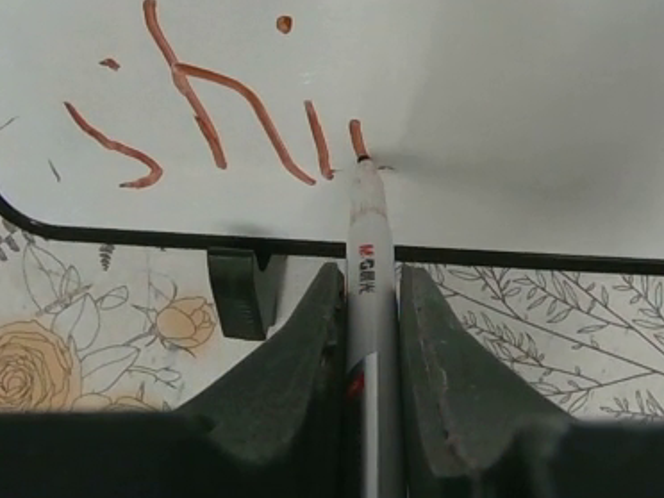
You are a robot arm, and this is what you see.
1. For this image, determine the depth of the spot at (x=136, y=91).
20.2 centimetres
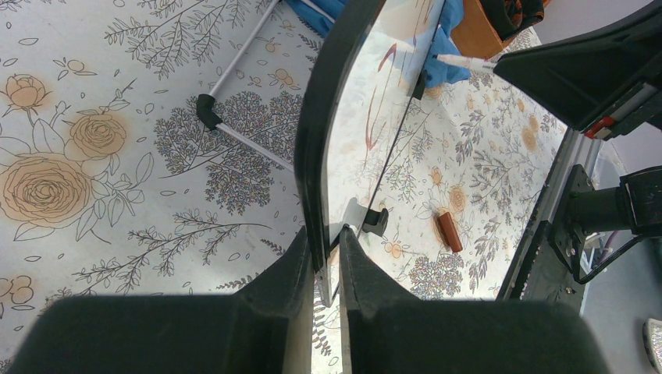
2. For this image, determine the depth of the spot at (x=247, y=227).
23.5 centimetres
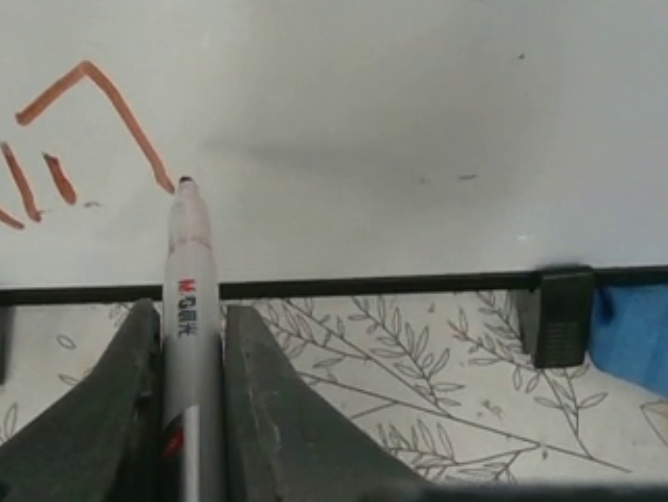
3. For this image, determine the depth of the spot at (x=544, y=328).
24.5 centimetres
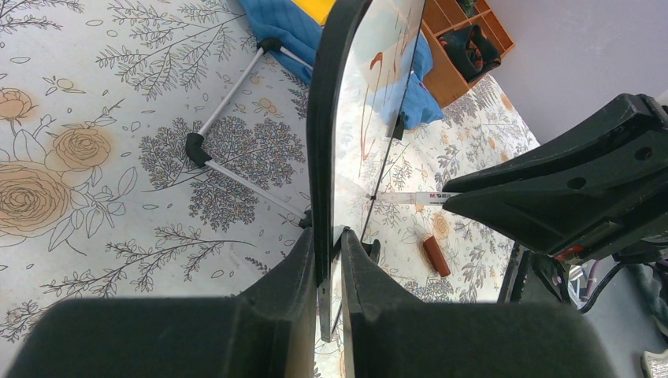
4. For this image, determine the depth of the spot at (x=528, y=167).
22.3 centimetres
